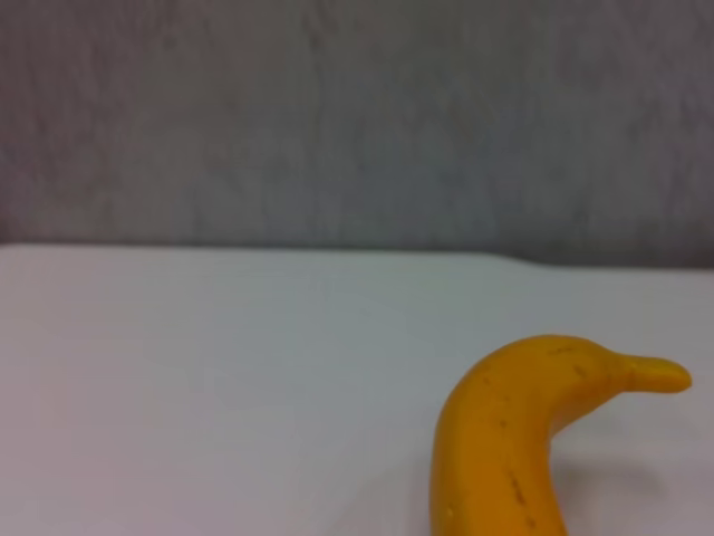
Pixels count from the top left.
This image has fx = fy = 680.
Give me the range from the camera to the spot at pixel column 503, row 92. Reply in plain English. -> Its depth is about 19.0 inches.
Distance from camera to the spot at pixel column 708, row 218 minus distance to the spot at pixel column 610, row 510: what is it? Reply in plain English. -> It's 9.0 inches deeper.
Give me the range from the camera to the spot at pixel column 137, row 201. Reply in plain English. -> I'd estimate 21.1 inches.
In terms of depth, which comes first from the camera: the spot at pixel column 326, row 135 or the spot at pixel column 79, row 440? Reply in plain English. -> The nearer one is the spot at pixel column 79, row 440.
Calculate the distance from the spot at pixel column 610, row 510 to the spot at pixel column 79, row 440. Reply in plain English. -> Roughly 9.4 inches in a straight line.
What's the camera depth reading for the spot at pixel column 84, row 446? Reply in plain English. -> Around 12.6 inches.
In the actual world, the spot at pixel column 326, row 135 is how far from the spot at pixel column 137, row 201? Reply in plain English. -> 6.3 inches
